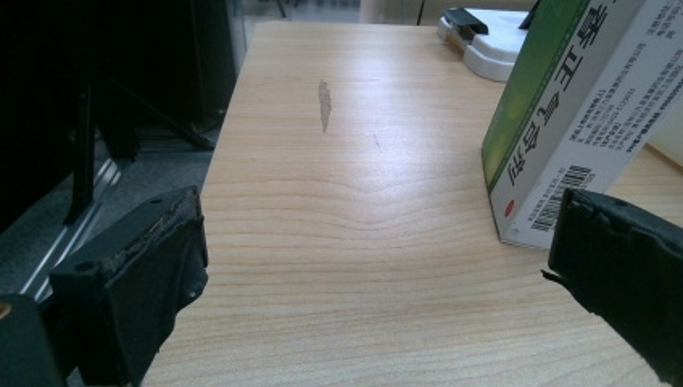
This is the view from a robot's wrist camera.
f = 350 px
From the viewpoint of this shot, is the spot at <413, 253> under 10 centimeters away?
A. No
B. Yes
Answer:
A
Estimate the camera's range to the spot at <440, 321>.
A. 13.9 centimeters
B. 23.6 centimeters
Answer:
A
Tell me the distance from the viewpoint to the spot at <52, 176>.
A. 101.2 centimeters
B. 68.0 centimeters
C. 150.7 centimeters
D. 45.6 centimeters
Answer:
A
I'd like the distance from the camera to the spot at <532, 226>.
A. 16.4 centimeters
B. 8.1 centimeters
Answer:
A
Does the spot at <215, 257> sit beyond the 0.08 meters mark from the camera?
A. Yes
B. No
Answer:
A
